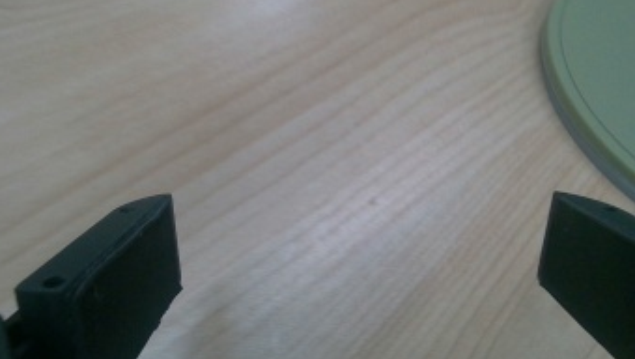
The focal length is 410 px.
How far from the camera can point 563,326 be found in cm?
12.4

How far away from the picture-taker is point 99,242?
0.227 feet

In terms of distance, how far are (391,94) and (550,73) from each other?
6.9 cm

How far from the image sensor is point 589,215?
0.081 m

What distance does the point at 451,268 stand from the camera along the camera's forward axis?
13.1 cm

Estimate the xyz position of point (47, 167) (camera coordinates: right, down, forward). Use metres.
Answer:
(-0.093, -0.004, 0.139)

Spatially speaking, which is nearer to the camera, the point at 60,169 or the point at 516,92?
the point at 60,169

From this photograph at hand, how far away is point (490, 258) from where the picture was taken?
0.133 meters

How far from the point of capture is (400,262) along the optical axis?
0.429 ft

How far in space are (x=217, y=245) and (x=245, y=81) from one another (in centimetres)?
6.9

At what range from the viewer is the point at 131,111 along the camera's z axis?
15.2cm

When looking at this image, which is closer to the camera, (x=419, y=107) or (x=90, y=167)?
(x=90, y=167)

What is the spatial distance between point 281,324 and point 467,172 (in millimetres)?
85

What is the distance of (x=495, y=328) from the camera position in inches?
4.83

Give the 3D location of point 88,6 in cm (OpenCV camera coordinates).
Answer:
(-10.1, -7.6, 17.8)

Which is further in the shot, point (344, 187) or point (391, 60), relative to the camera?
point (391, 60)

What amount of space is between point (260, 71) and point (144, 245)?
4.18 inches

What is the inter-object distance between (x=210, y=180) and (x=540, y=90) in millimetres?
140

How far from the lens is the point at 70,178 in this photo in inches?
5.41

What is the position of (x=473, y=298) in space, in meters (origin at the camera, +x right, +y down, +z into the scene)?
(0.049, 0.037, 0.127)

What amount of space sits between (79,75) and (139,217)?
111 millimetres
